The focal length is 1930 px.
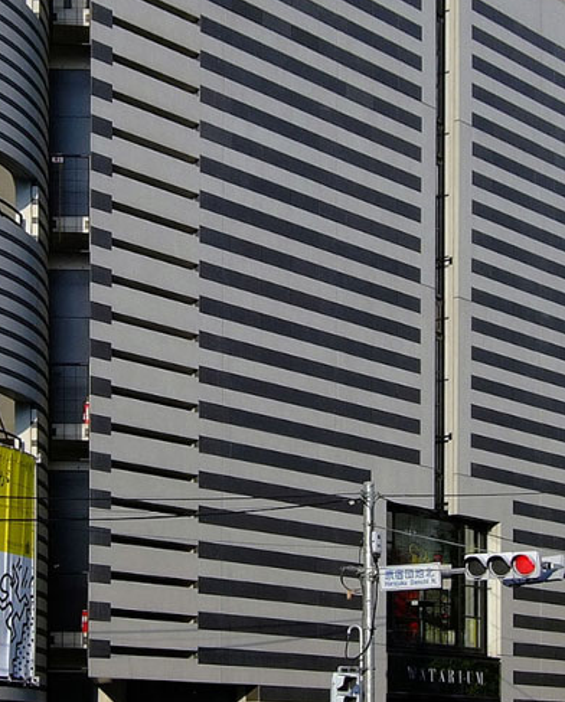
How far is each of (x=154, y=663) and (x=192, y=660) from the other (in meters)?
1.43

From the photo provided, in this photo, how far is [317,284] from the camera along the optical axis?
5086 cm

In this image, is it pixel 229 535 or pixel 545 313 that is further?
pixel 545 313

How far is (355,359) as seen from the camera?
5220 cm

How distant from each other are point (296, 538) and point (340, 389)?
4358mm

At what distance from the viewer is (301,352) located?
164ft

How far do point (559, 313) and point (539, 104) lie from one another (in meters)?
6.71

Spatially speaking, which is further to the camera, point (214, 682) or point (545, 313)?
point (545, 313)

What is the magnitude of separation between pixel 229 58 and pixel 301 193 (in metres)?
4.32

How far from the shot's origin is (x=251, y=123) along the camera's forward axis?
1929 inches

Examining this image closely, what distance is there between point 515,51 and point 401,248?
9.80 meters

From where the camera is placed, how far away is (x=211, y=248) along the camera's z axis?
4726 centimetres

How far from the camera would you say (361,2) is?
176 ft

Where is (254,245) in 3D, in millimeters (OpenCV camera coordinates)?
(-709, -2653, 48709)

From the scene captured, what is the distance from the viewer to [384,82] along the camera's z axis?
54183 millimetres

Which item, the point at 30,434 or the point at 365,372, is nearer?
the point at 30,434

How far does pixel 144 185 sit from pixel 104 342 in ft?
13.6

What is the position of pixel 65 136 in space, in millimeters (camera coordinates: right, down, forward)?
(-5582, -5523, 49535)

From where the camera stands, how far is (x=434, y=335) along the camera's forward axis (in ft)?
183

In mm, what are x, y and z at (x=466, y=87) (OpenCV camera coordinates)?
(5499, -7889, 57672)

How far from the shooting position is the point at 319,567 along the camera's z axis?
5044 cm
